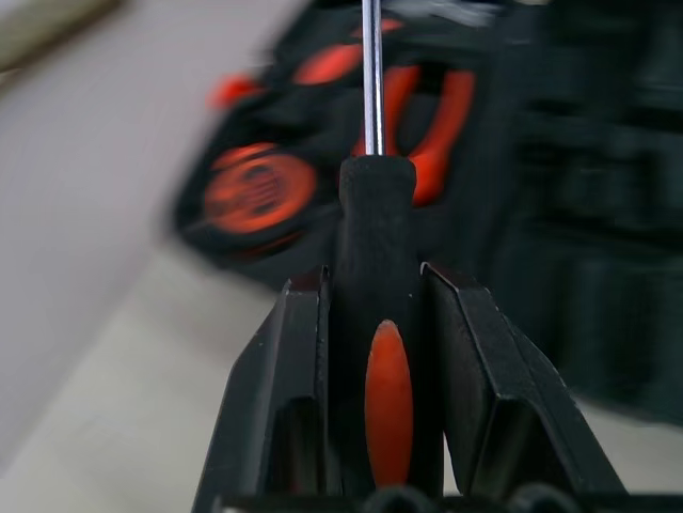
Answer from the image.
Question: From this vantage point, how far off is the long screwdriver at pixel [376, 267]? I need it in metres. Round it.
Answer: 0.08 m

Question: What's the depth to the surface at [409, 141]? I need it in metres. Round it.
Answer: 0.21 m

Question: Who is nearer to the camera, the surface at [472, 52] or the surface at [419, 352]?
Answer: the surface at [419, 352]

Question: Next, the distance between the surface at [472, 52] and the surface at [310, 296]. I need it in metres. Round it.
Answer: 0.21 m

